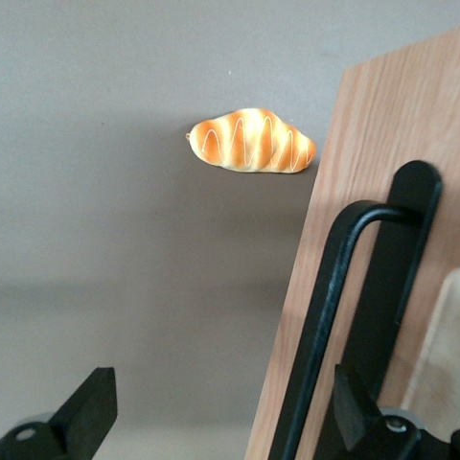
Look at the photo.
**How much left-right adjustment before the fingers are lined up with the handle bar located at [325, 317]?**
Best guess: 1.7 in to the right.

